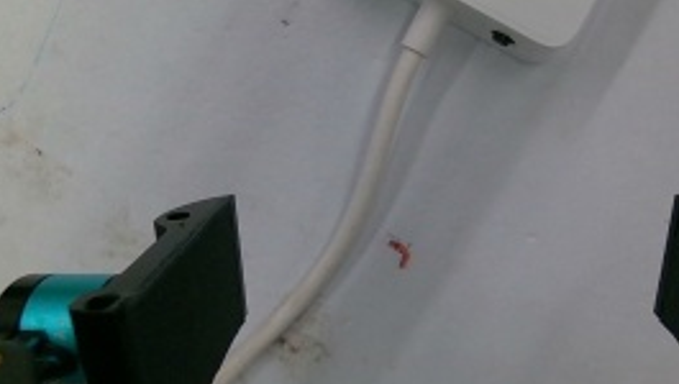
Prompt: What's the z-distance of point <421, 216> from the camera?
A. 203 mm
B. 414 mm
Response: A. 203 mm

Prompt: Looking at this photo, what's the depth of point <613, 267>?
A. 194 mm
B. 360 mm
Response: A. 194 mm

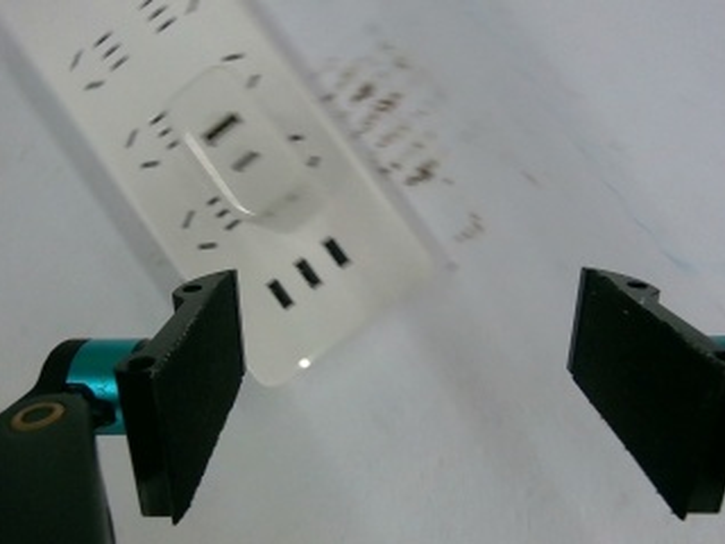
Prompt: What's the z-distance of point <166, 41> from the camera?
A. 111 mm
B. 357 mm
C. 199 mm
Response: C. 199 mm

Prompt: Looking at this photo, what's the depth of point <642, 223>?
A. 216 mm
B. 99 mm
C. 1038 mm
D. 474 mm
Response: A. 216 mm

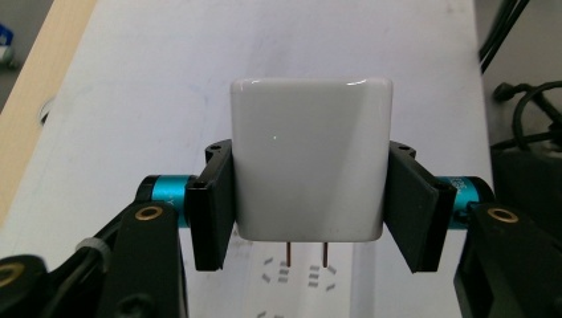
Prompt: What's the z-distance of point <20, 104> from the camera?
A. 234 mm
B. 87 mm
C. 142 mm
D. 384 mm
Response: D. 384 mm

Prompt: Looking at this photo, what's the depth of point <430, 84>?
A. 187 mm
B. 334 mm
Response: B. 334 mm

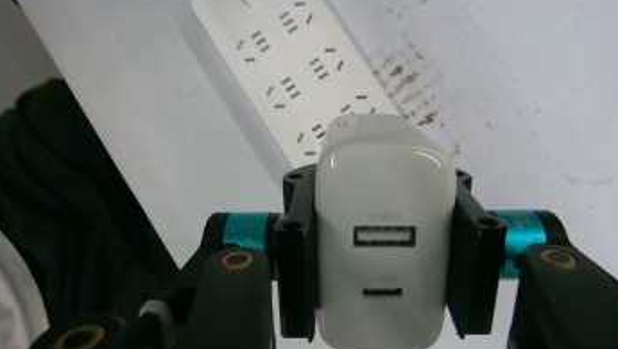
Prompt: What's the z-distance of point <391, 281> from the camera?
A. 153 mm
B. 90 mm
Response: B. 90 mm

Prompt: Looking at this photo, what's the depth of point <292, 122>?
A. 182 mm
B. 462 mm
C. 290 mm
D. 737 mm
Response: C. 290 mm

